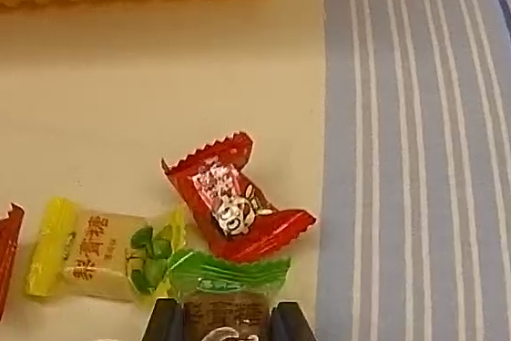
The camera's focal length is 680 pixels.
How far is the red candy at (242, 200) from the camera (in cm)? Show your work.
Physical size ≈ 3.8 cm
Opposite edges: (209, 144), (275, 255)
Apparent size = √((275 − 209)² + (255 − 144)²) = 129 px
Depth = focal length × physical size ÷ apparent size = 680 × 3.8 ÷ 129 = 20.0 cm
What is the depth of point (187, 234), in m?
0.192
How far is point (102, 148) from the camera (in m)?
0.227
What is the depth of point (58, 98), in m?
0.242
